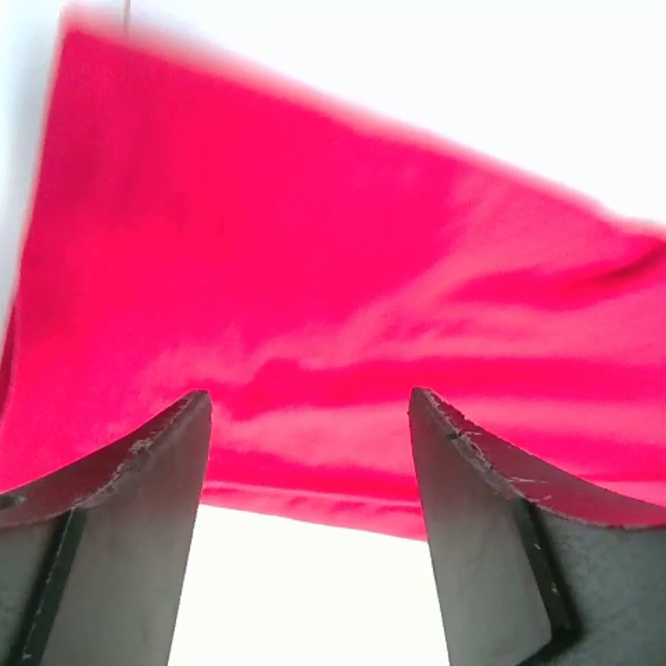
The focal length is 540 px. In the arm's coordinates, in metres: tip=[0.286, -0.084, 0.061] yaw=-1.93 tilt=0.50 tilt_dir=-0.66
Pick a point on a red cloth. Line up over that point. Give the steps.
Red cloth: pixel (264, 246)
Where the gripper would land: (287, 335)
Gap right in the image ≈ -0.007 m
Gap up in the image ≈ 0.034 m
Image right, in the arm's axes = (cos(yaw), sin(yaw)) = (cos(-1.93), sin(-1.93)) = (-0.352, -0.936)
Image up, in the arm's axes = (-sin(yaw), cos(yaw)) = (0.936, -0.352)
Move = gap right × image right + gap up × image up = -0.007 × (-0.352, -0.936) + 0.034 × (0.936, -0.352) = (0.034, -0.005) m
Goal = tip + move = (0.286, -0.084) + (0.034, -0.005) = (0.320, -0.089) m
Distance to move = √(0.034² + (-0.005)²) = 0.034 m
Lined up to begin with (within 0.02 m)? 0.034 ≥ 0.02, so no
